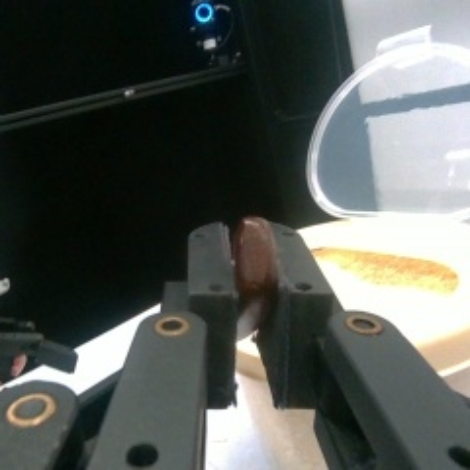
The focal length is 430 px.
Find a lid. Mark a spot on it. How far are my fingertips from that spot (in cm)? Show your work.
Where the fingertips would meet: pixel (236, 259), depth ≈ 11.2 cm
Lid: pixel (416, 151), depth ≈ 31.0 cm
Forward = object depth - fingertip depth = 31.0 - 11.2 = 19.8 cm
Right of the fingertips ≈ 14.7 cm
Down from the fingertips ≈ -6.7 cm
Total distance = √(forward² + right² + down²) = √(19.8² + 14.7² + (-6.7)²) = 25.6 cm
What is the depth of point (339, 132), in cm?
36.4
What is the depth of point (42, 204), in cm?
116.9
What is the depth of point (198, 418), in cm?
5.3
